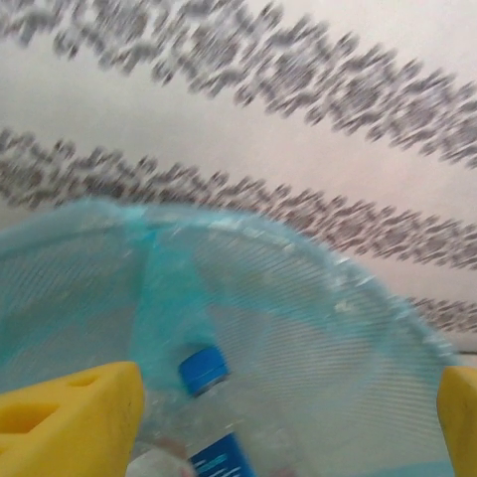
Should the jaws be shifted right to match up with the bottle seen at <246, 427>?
no
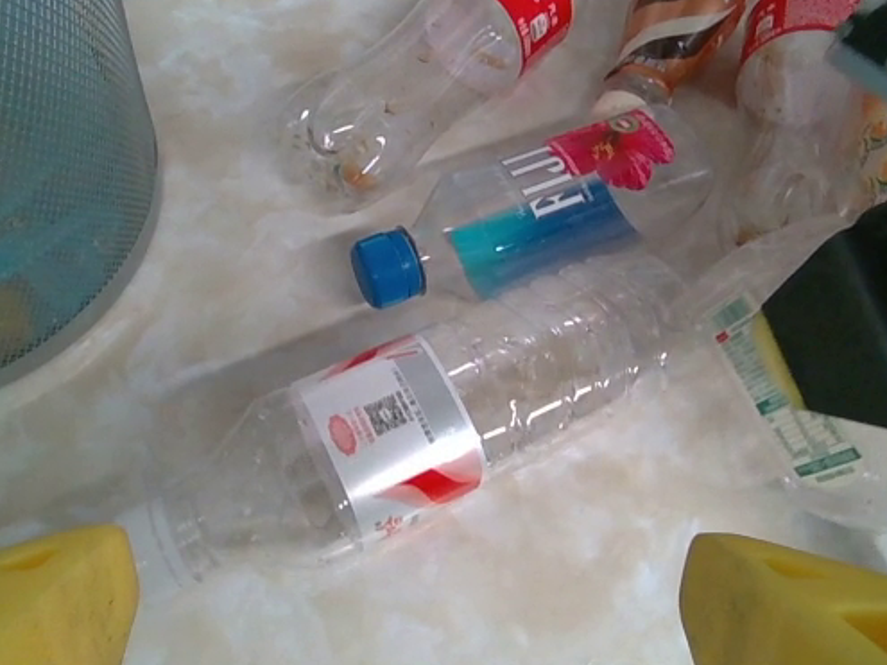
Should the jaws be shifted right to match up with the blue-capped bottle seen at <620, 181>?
yes
